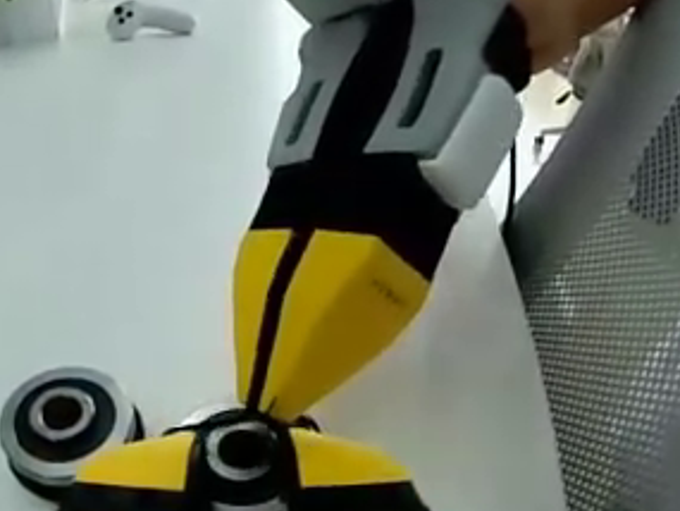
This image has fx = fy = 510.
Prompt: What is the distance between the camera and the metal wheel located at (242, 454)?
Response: 13.0 centimeters

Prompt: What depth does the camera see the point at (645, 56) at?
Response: 20.3 centimeters

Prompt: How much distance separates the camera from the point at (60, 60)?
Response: 51.9 centimeters

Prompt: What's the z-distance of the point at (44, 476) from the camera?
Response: 10.8 centimeters

